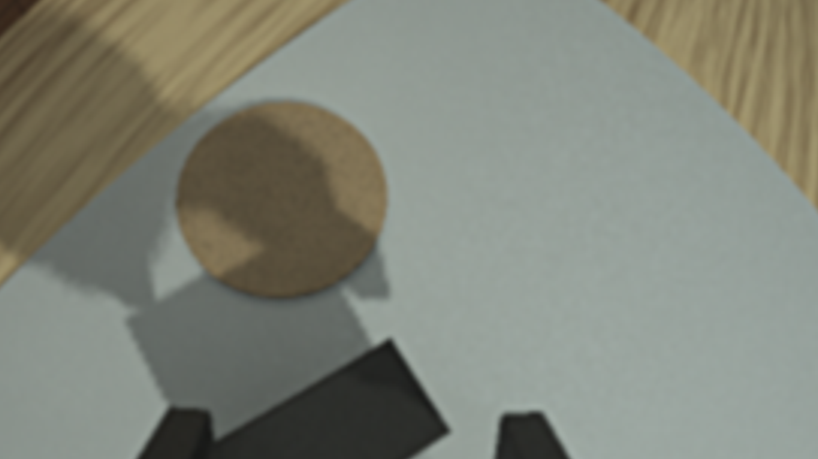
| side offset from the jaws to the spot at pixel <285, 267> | 2.7 centimetres to the left |
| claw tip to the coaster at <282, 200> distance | 10.9 centimetres |
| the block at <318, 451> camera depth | 14.9 centimetres |
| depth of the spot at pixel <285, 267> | 21.2 centimetres |
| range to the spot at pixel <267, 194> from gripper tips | 11.3 centimetres |
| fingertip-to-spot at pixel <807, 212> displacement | 25.6 centimetres to the right / 4.6 centimetres up / 11.9 centimetres forward |
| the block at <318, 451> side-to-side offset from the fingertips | 1.0 centimetres to the left |
